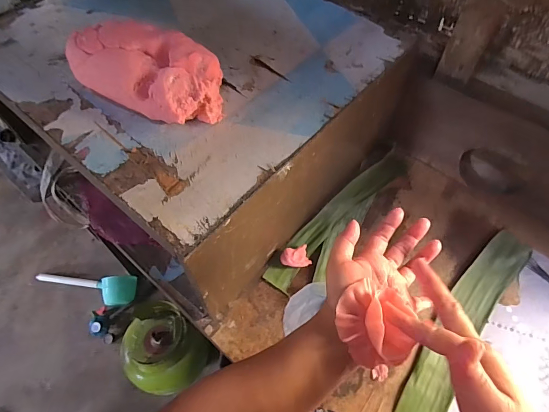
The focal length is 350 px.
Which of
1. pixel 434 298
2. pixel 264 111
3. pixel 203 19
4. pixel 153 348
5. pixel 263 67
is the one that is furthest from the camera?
pixel 153 348

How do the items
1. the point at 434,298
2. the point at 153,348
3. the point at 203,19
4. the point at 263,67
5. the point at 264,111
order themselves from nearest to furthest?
the point at 434,298 → the point at 264,111 → the point at 263,67 → the point at 203,19 → the point at 153,348

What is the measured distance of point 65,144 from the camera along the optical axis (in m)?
0.455

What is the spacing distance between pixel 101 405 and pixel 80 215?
31.56 inches

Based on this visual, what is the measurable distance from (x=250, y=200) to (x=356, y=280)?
16.2cm

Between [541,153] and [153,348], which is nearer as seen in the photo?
[541,153]

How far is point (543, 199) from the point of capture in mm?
675

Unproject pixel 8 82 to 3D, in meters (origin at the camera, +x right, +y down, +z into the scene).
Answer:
(-0.390, -0.182, 0.518)

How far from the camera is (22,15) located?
617 millimetres

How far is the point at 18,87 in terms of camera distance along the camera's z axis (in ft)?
1.679

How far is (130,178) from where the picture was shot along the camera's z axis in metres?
0.428

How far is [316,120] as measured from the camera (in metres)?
0.481

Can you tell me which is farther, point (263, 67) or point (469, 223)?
point (469, 223)

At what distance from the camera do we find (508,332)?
22.45 inches

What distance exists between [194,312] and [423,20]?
75.6cm

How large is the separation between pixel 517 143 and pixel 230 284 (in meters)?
0.547

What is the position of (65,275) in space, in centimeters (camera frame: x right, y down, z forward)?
(-84.6, 27.9, 144.4)

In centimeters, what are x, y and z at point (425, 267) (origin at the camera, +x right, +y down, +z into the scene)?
(13.9, 5.6, 32.5)

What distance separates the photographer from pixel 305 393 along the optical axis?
30.4cm

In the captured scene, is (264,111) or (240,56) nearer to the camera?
(264,111)

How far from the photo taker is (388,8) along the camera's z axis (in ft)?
2.583

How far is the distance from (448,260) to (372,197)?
17.6 cm

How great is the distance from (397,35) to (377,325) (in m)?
0.492
